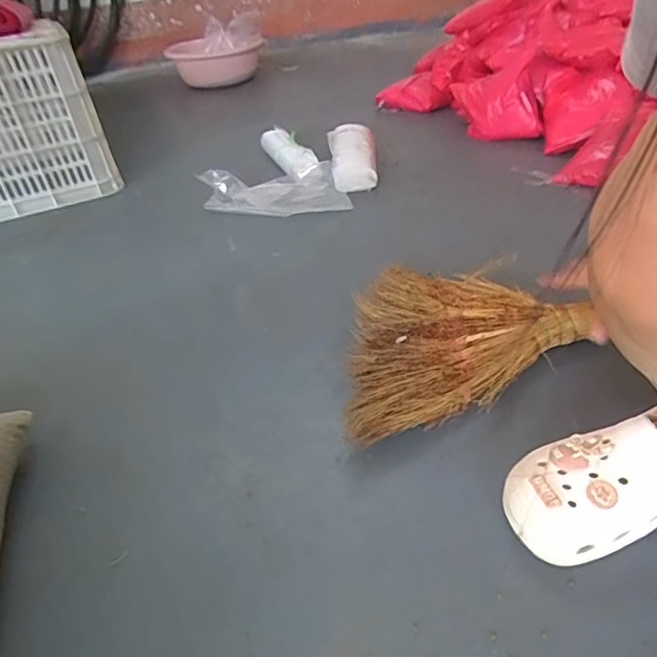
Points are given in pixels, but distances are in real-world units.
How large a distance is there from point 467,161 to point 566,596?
101.6 centimetres

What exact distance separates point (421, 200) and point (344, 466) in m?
0.695

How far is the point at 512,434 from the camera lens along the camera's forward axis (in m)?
0.544

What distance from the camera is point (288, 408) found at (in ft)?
1.997

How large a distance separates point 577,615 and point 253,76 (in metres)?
2.386

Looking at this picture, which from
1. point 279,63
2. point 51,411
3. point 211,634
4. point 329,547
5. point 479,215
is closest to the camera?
point 211,634

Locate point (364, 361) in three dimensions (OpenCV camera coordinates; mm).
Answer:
(41, 38, 589)

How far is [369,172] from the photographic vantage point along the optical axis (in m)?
1.104

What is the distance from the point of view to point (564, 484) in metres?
0.428

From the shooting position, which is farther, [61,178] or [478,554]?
[61,178]

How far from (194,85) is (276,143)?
1.057 metres

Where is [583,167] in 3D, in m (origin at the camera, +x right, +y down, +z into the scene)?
(0.503, -0.315, 1.034)

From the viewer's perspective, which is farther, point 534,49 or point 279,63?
point 279,63

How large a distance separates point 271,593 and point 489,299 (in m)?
0.447

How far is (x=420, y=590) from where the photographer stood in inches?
16.49

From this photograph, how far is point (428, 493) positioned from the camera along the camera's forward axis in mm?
495

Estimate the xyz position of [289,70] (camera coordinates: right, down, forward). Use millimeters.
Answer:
(-178, -1180, 2460)

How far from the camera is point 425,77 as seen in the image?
5.295 feet

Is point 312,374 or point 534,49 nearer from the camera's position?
point 312,374

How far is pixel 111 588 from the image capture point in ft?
1.465

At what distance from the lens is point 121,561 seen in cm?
46.8

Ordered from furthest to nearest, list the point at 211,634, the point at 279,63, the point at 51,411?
the point at 279,63 > the point at 51,411 > the point at 211,634

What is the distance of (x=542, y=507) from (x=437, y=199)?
0.774m
